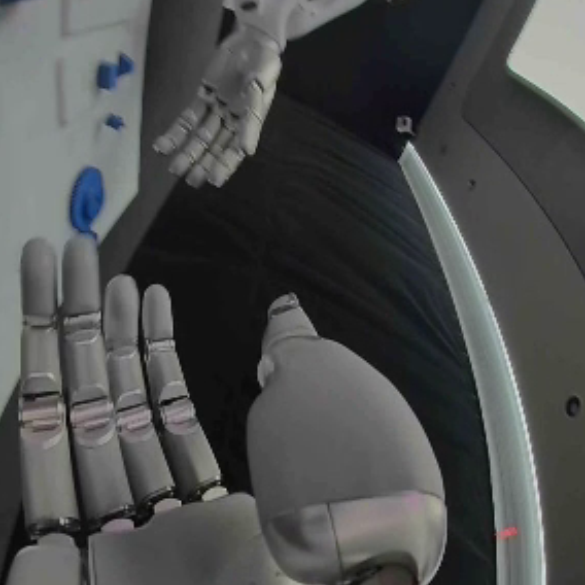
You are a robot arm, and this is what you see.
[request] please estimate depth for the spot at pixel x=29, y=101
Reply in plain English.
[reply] The z-distance from the camera to the spot at pixel x=29, y=101 is 13.0 cm.
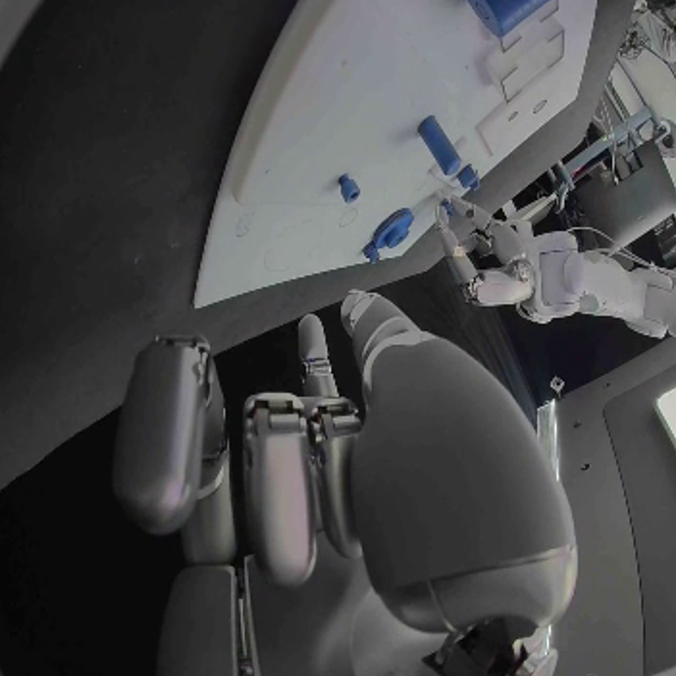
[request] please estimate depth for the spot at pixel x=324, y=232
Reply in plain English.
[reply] The z-distance from the camera to the spot at pixel x=324, y=232 is 24.6 cm.
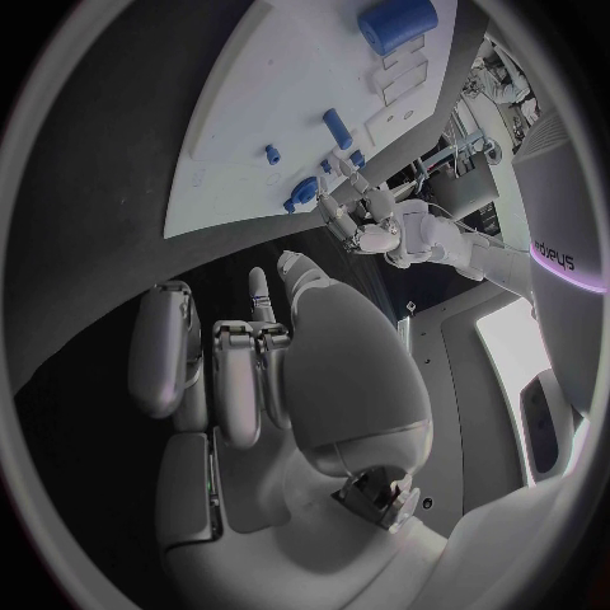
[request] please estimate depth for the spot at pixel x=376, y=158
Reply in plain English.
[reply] The z-distance from the camera to the spot at pixel x=376, y=158 is 34.8 cm.
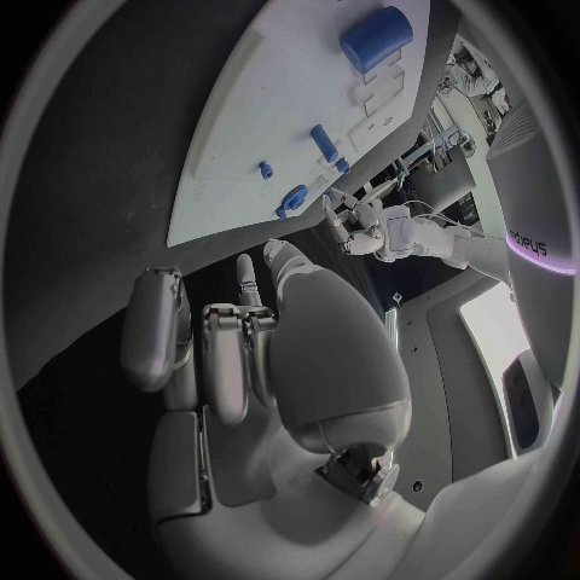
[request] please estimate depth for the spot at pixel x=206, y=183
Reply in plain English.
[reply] The z-distance from the camera to the spot at pixel x=206, y=183 is 14.2 cm.
